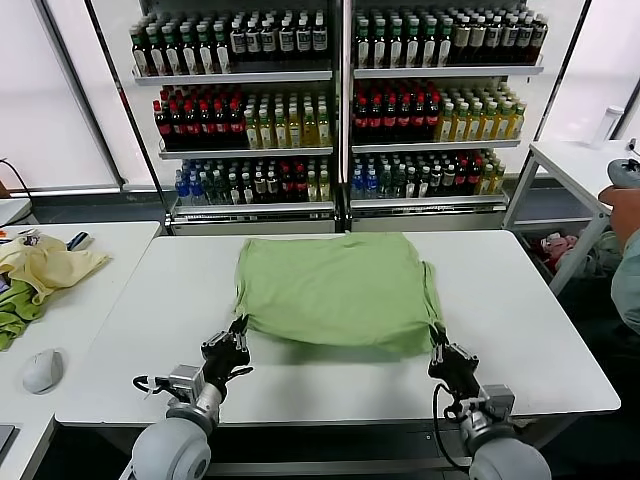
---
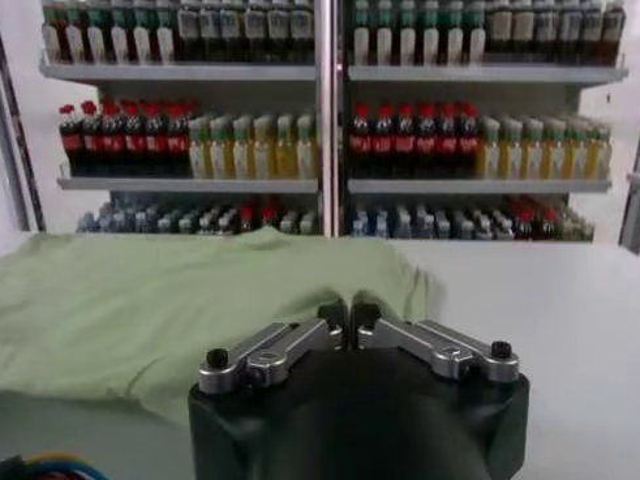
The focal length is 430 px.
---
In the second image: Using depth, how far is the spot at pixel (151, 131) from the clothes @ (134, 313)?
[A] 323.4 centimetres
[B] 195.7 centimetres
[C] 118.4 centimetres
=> [C] 118.4 centimetres
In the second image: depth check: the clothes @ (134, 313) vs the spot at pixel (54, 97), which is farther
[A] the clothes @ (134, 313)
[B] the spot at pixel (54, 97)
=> [B] the spot at pixel (54, 97)
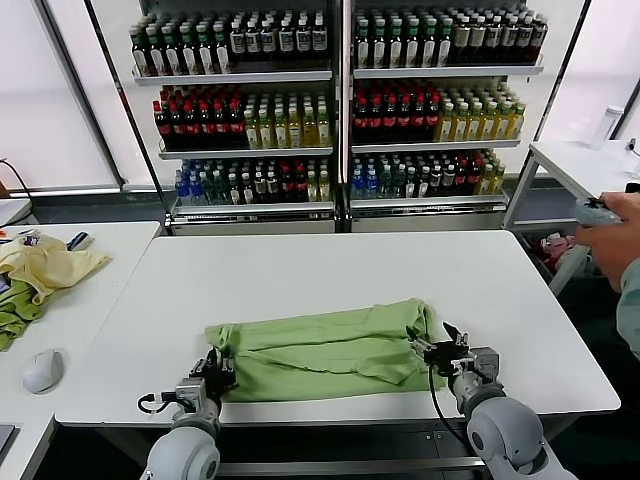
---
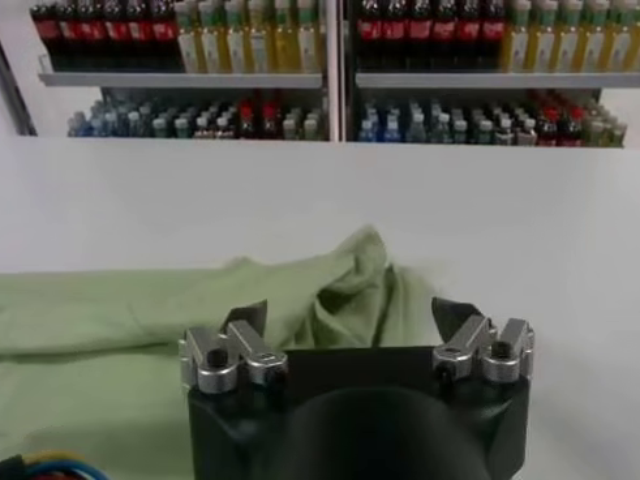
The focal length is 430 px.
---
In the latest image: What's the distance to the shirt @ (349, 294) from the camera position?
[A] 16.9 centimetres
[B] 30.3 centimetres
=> [B] 30.3 centimetres
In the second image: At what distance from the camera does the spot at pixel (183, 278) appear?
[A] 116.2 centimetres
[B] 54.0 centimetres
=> [B] 54.0 centimetres
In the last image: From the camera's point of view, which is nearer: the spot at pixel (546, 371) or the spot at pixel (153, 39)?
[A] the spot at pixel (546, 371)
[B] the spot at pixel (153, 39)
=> [A] the spot at pixel (546, 371)
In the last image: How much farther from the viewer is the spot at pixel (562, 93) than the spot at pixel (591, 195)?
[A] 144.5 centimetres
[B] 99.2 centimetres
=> [B] 99.2 centimetres
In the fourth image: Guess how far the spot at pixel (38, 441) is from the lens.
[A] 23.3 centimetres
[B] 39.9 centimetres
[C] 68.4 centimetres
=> [A] 23.3 centimetres
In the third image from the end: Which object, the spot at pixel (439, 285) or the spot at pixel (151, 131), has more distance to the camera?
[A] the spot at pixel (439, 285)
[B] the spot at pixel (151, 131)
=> [B] the spot at pixel (151, 131)
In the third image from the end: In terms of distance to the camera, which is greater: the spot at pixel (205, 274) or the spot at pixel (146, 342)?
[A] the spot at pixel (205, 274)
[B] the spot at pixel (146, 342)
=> [A] the spot at pixel (205, 274)
